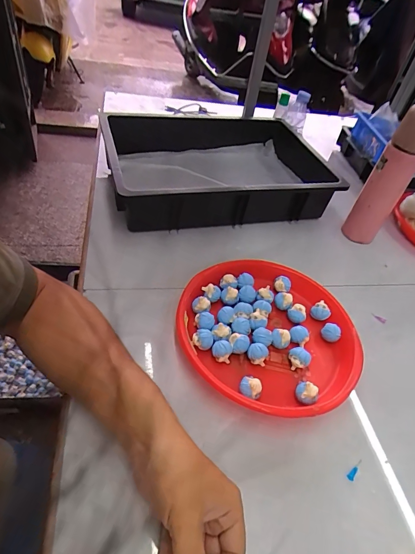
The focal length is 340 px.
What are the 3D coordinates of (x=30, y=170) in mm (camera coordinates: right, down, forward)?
(-972, -585, 1880)

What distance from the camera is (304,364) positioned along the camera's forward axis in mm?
453

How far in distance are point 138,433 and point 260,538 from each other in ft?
0.526

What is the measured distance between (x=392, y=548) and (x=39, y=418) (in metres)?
0.966

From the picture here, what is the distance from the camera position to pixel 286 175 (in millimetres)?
839

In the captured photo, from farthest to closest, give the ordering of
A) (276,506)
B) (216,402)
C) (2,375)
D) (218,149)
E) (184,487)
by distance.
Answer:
1. (2,375)
2. (218,149)
3. (216,402)
4. (276,506)
5. (184,487)

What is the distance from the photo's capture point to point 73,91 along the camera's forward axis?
7.819ft

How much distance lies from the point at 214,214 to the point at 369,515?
0.475 m

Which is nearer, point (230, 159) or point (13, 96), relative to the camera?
point (230, 159)

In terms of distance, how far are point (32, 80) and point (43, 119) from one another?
0.237 metres

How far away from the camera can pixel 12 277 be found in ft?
1.206

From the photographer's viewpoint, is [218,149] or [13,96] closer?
[218,149]

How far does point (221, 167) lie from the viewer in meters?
0.863

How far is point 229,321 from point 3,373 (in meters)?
0.965

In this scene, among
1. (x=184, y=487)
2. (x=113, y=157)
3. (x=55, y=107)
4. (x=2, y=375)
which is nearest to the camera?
(x=184, y=487)

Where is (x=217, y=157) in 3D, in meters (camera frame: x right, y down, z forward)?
(0.024, -0.300, 0.860)

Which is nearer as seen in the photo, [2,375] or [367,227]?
[367,227]

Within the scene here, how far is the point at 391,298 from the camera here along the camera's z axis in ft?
1.978

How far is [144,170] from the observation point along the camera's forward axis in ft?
2.349

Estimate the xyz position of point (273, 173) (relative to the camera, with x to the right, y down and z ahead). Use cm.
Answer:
(16.7, -26.1, 86.4)

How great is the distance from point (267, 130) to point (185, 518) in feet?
2.522

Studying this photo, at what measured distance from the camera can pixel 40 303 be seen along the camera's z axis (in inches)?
15.48

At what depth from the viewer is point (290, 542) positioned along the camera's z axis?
13.21 inches
